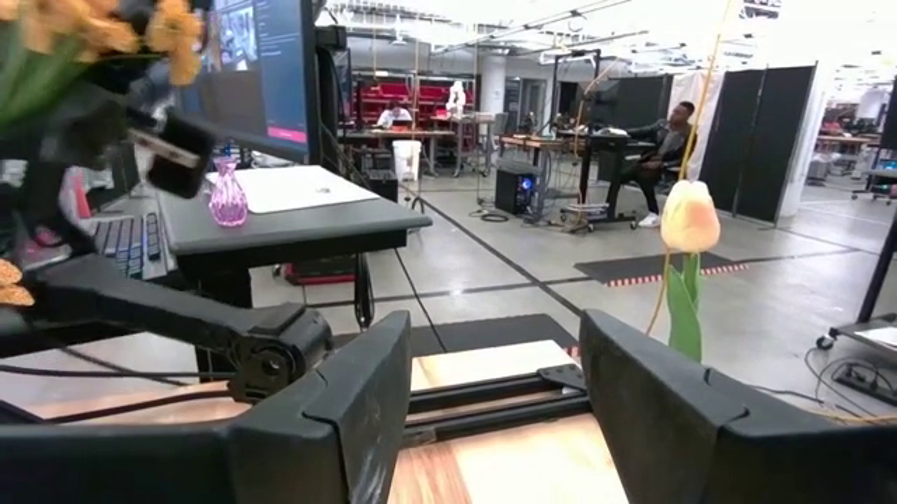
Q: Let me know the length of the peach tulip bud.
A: 1.7 inches
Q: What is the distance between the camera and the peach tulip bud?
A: 10.5 inches
